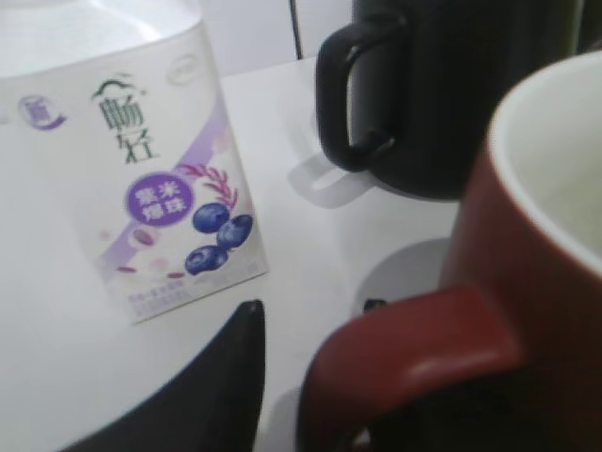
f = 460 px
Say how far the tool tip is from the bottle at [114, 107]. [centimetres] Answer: From the end effector fingertips to the bottle at [114, 107] it is 7.9 centimetres.
